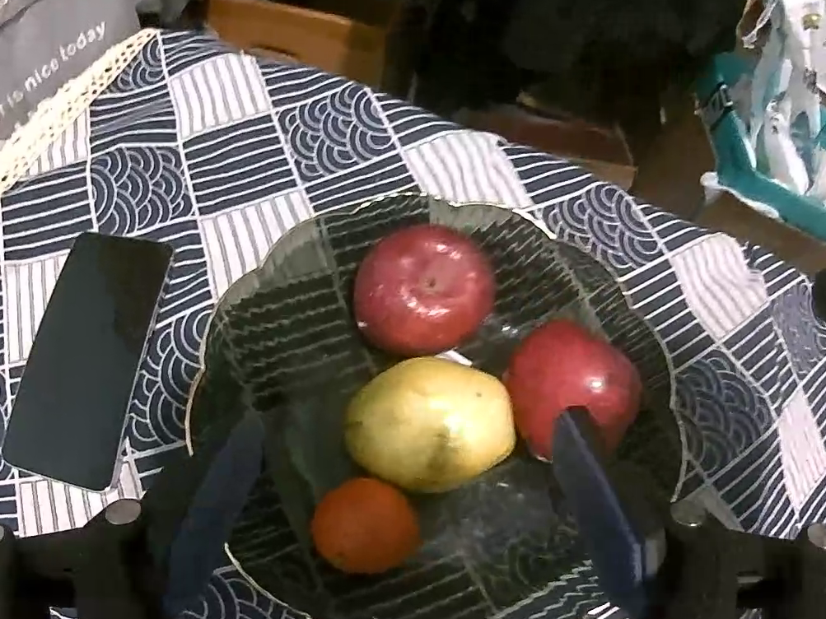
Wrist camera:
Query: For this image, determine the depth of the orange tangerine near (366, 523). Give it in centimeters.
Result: Approximately 19.5 centimeters.
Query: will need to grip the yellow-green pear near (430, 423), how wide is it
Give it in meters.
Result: Approximately 0.077 meters.
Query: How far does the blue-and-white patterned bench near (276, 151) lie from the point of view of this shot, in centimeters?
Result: Approximately 34.7 centimeters.
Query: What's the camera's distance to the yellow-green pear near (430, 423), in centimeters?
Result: Approximately 21.2 centimeters.
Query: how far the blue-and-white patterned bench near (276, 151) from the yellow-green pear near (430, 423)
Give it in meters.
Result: Approximately 0.228 meters.
